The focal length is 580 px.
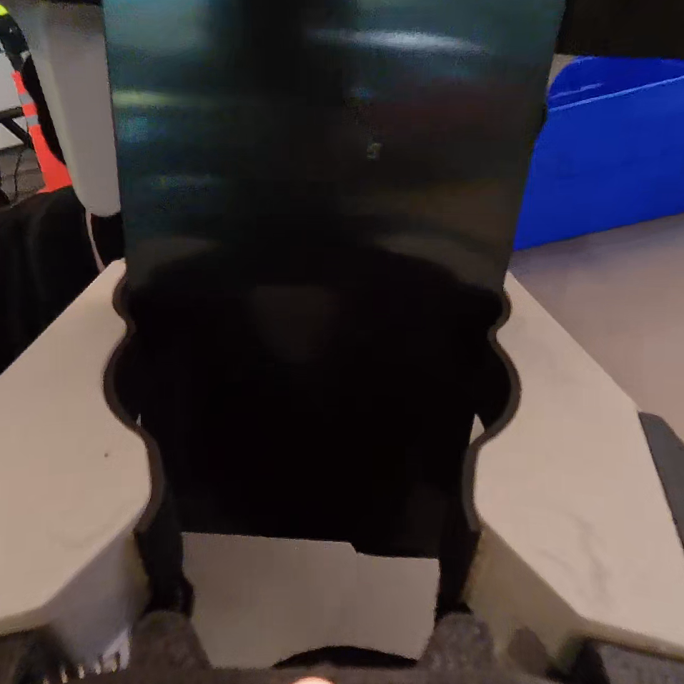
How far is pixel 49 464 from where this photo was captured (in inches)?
3.01

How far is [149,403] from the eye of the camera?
0.117 m

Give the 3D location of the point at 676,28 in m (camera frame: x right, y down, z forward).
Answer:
(0.046, -0.044, 0.082)

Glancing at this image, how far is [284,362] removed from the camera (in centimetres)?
11.3

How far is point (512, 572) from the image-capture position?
0.069 metres

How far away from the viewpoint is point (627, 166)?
15.74 inches

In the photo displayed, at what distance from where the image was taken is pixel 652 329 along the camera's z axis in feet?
1.102

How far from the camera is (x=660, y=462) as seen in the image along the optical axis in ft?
0.273

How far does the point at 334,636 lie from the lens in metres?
0.226

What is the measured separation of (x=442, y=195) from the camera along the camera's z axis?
10.0cm

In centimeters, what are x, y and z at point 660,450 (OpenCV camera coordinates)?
(4.5, 1.5, 8.5)

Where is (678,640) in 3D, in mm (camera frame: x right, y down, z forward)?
(34, 31, 63)
